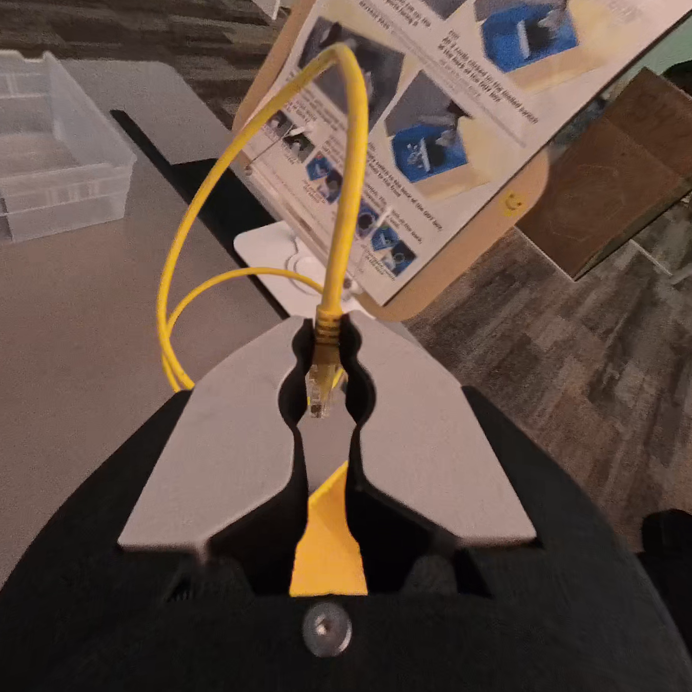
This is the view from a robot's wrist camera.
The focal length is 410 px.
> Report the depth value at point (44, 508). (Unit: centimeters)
35.9 centimeters.
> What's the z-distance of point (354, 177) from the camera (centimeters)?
11.9 centimeters.
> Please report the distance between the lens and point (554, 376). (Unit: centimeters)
201.5 centimeters.
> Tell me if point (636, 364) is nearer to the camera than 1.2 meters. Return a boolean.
False
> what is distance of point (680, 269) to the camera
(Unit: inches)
139.2 inches.
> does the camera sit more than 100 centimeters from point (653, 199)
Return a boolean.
True
